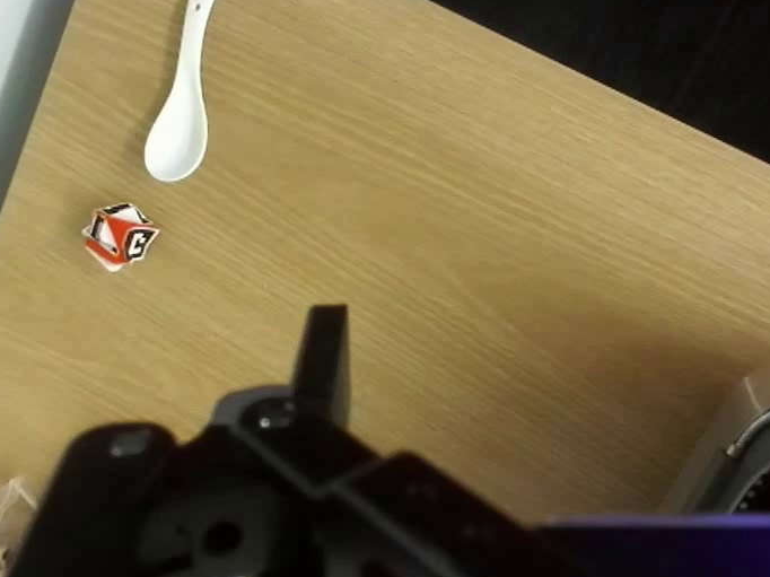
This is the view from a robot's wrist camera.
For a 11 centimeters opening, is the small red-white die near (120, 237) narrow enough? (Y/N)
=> Y
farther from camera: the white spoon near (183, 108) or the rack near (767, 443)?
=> the white spoon
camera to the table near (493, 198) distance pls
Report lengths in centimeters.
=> 53.5 centimeters
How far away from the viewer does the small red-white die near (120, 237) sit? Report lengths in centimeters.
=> 58.3 centimeters
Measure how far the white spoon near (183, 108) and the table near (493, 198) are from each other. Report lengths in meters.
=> 0.223 meters
